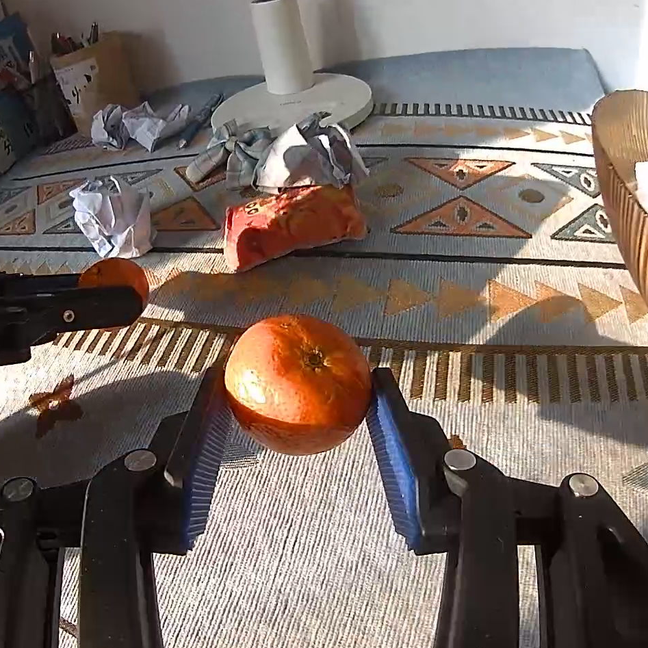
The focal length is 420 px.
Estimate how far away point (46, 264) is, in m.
0.297
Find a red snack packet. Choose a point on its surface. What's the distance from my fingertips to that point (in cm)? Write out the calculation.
Where the fingertips would meet: at (297, 388), depth: about 12.9 cm
Red snack packet: at (263, 229), depth: about 24.1 cm
Forward = object depth - fingertip depth = 24.1 - 12.9 = 11.2 cm
Right of the fingertips: about -1.8 cm
Down from the fingertips: about -6.1 cm
Total distance = sqrt(forward^2 + right^2 + down^2) = sqrt(11.2^2 + (-1.8)^2 + (-6.1)^2) = 12.9 cm
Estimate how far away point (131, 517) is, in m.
0.061
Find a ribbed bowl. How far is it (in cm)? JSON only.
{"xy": [636, 124], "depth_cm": 19.2}
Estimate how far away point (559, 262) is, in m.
0.204
